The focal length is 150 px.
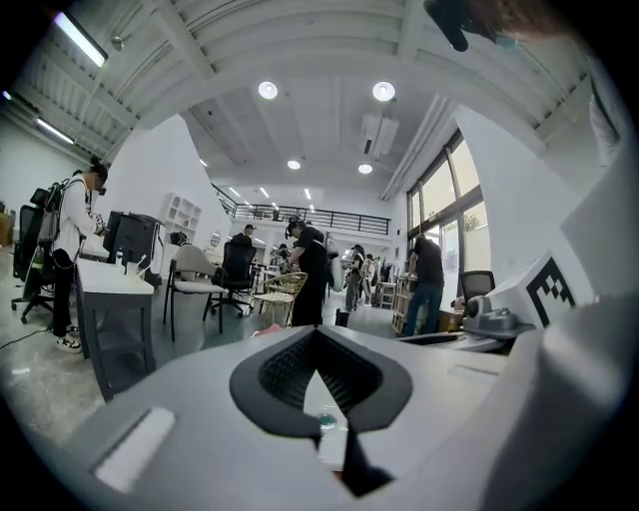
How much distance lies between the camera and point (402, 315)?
1.980 m

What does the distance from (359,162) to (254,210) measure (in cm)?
526.0

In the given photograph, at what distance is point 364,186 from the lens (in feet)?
20.395

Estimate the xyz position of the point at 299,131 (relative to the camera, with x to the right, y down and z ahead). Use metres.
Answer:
(-0.556, -4.456, 4.689)

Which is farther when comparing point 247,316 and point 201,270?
point 247,316

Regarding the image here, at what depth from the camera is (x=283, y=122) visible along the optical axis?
4.334 m

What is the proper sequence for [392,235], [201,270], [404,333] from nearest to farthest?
[201,270] → [404,333] → [392,235]

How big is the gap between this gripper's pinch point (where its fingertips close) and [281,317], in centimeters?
222.3

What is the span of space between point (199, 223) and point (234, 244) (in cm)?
229.2

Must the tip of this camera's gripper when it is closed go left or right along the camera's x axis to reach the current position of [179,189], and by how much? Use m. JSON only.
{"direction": "left", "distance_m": 3.068}

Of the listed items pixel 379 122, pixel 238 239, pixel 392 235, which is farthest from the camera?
pixel 392 235

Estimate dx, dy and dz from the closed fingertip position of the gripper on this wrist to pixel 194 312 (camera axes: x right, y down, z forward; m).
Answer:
(-1.416, 0.672, 1.310)

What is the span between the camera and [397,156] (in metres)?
4.525

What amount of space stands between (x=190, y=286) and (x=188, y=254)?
41.5cm

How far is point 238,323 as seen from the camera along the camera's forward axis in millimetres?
1515

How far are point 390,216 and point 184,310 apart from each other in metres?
7.177

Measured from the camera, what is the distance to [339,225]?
21.122 ft

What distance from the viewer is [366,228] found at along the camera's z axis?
244.05 inches

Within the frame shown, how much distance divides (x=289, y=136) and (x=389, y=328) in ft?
22.318

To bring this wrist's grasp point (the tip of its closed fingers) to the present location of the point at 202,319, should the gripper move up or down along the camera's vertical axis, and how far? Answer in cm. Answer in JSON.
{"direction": "down", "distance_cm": 69.5}

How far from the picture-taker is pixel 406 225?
5079mm

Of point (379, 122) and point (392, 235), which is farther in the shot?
point (392, 235)

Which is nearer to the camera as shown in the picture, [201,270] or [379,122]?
[201,270]

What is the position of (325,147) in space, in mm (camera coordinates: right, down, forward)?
(470, -4126, 5247)

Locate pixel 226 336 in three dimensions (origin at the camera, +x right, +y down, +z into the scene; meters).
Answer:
(-0.808, 0.789, 1.160)

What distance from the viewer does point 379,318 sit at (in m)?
2.830

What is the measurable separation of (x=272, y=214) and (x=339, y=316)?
7.173 metres
